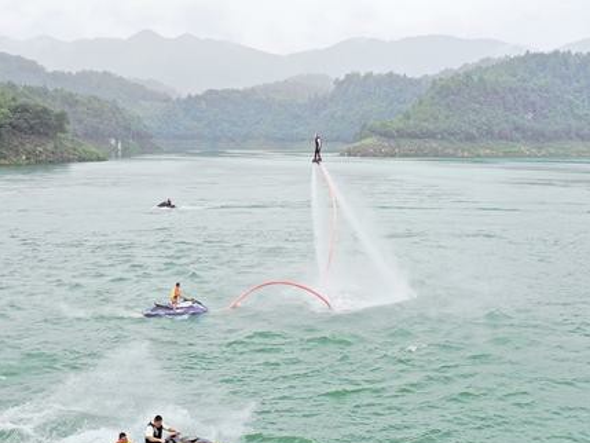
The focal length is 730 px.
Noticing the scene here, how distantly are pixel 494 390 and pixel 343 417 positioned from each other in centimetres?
813

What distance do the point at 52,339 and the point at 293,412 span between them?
685 inches

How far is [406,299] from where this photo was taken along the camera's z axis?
51777 millimetres

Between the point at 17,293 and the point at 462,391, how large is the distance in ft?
112

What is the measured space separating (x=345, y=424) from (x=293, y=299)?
2148 centimetres

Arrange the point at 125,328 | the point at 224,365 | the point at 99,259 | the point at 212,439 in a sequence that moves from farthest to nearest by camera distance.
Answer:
the point at 99,259 > the point at 125,328 > the point at 224,365 > the point at 212,439

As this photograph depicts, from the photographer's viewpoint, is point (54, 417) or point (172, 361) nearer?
point (54, 417)

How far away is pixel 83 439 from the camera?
2916 centimetres

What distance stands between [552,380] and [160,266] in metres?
38.0

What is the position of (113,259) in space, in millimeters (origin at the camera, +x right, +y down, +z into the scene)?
(-16727, 3537, 67671)

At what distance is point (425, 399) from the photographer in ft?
110

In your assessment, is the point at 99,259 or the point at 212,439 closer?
the point at 212,439

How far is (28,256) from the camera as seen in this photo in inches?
2699

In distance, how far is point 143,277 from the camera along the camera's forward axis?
59.9 m

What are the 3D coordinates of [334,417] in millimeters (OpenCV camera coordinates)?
(1739, 8535, 31386)

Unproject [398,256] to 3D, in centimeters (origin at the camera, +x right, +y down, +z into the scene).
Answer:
(975, 335, 6884)

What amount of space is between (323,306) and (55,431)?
76.1 ft

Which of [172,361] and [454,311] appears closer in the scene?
[172,361]

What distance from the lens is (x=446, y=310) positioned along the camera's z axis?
48931mm

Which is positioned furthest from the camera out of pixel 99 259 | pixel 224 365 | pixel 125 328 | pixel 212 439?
pixel 99 259

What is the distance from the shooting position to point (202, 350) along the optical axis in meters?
40.8

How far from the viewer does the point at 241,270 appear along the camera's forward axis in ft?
206

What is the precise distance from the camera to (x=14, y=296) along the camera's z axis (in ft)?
173
